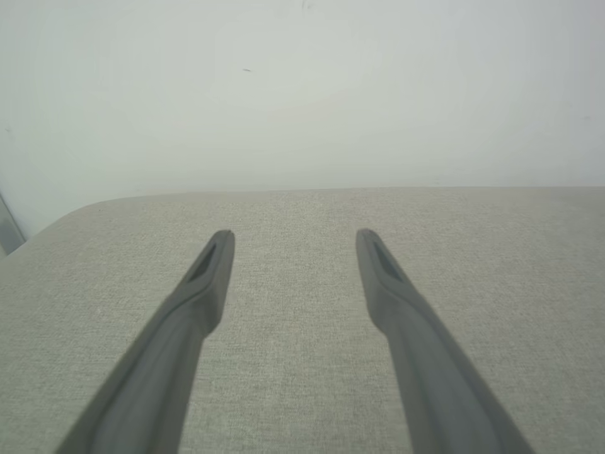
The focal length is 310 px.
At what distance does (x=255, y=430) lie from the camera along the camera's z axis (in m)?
0.187

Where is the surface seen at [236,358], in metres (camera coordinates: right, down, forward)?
(-0.048, 0.095, 0.226)

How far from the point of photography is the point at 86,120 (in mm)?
604

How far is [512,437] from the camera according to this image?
49 millimetres

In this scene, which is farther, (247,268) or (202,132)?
(202,132)

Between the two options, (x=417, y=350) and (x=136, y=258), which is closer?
(x=417, y=350)

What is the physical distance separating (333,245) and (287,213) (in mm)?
96

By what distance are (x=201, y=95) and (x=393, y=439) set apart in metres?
0.590

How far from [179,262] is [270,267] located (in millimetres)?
98

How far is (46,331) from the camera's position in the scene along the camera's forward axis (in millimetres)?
255

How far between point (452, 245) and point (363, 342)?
159 mm

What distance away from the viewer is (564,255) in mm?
298

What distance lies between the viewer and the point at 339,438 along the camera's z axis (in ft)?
0.598

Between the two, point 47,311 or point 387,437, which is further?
point 47,311

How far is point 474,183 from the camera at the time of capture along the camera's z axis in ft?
2.087

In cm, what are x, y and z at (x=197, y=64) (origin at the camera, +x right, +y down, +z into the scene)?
(-18.8, -29.2, 54.1)

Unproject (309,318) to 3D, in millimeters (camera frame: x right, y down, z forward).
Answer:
(6, 74, 252)

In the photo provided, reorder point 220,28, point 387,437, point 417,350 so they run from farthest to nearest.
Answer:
1. point 220,28
2. point 387,437
3. point 417,350

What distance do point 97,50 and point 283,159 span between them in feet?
1.272

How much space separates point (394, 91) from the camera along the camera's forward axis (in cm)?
55.1

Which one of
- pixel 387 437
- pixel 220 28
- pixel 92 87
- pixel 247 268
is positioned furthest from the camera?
pixel 92 87

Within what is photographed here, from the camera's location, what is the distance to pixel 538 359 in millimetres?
212

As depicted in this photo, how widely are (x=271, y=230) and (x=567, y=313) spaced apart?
28.8 centimetres
